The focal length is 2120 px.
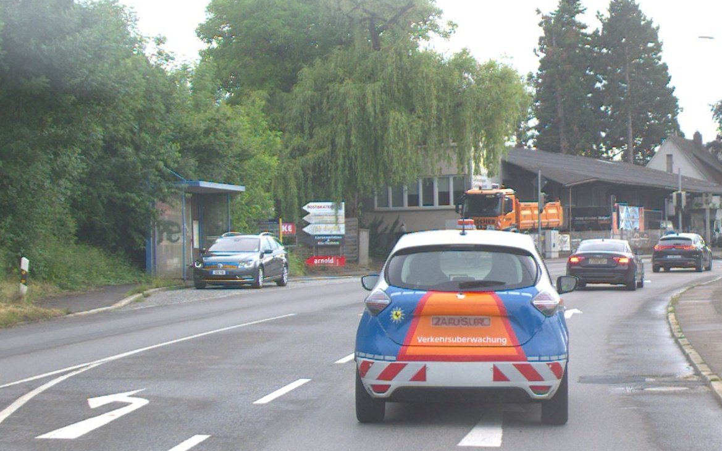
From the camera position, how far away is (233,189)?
215 ft

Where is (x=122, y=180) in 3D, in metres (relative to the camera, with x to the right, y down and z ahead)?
(-6.63, -1.25, 59.07)

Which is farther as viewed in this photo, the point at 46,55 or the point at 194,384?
the point at 46,55

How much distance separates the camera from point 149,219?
2368 inches

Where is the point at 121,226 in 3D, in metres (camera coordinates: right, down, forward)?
(-6.71, 0.03, 59.58)

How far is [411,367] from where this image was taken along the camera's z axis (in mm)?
15822

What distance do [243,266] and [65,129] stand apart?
6.74 meters

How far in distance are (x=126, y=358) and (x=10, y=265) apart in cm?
1998

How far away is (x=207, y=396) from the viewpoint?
62.7 feet

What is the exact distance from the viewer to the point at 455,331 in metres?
15.8

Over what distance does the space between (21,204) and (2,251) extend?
16.1 feet

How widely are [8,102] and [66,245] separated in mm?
3700

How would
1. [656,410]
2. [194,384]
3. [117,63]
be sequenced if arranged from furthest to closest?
[117,63]
[194,384]
[656,410]

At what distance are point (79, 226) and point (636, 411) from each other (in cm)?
4090

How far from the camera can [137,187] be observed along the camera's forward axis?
2344 inches

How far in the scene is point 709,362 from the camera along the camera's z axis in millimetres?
23683

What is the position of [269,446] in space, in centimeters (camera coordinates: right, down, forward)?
(-65, 156, 1501)

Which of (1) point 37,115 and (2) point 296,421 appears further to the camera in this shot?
(1) point 37,115

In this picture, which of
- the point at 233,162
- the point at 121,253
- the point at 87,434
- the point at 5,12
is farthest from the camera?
the point at 233,162

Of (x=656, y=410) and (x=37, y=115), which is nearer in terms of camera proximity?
(x=656, y=410)

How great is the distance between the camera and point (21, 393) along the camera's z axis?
19.6 metres

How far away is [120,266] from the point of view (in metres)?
56.6

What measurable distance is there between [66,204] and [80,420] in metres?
33.5
